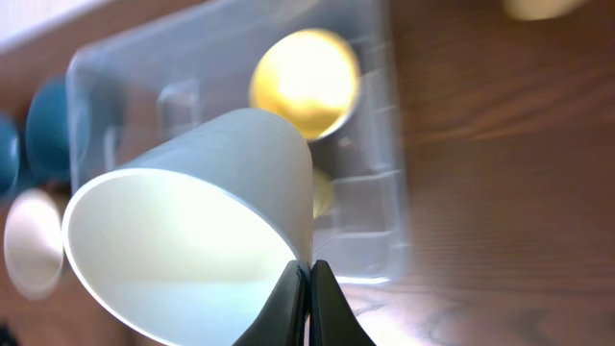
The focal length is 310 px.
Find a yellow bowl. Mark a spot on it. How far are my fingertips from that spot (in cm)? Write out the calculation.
Where the fingertips would meet: pixel (304, 286), depth ~ 9.5 cm
Yellow bowl: pixel (306, 77), depth ~ 35.5 cm
Forward = object depth - fingertip depth = 35.5 - 9.5 = 26.0 cm
Right of the fingertips ~ 0.2 cm
Down from the fingertips ~ -14.2 cm
Distance = sqrt(forward**2 + right**2 + down**2) = sqrt(26.0**2 + 0.2**2 + (-14.2)**2) = 29.6 cm
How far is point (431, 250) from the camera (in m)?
0.352
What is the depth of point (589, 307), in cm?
29.8
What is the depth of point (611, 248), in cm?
29.2
